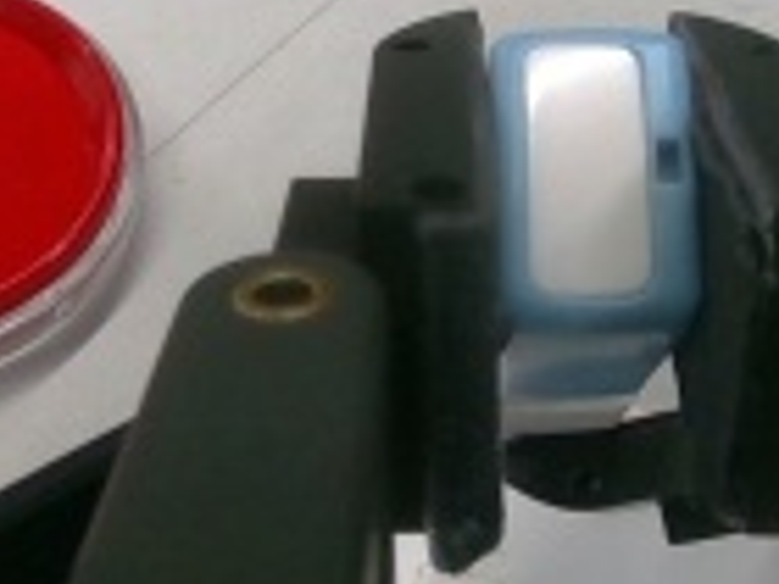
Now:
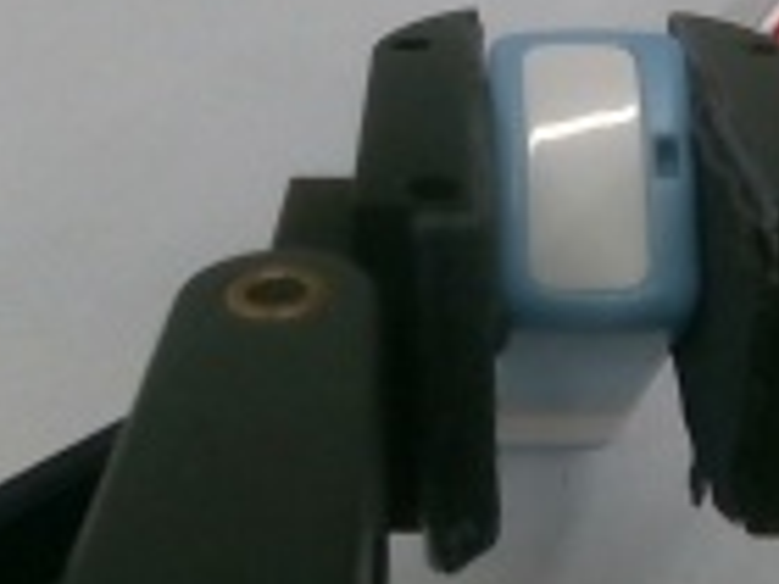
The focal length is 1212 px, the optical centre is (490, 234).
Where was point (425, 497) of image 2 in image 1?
on the gripper
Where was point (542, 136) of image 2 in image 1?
moved
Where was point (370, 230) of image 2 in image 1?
on the gripper
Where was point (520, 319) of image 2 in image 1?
on the gripper
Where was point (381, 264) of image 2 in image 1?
on the gripper
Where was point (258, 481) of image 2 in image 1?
on the gripper
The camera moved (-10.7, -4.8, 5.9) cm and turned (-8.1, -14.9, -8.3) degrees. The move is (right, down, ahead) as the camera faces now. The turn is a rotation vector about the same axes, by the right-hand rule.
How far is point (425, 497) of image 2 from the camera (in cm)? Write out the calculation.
In image 1: it moves with the camera, so can't triangulate
Estimated depth ≈ 9.1 cm
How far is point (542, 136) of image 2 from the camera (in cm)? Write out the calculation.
In image 1: it moved, so can't triangulate
Estimated depth ≈ 10.3 cm
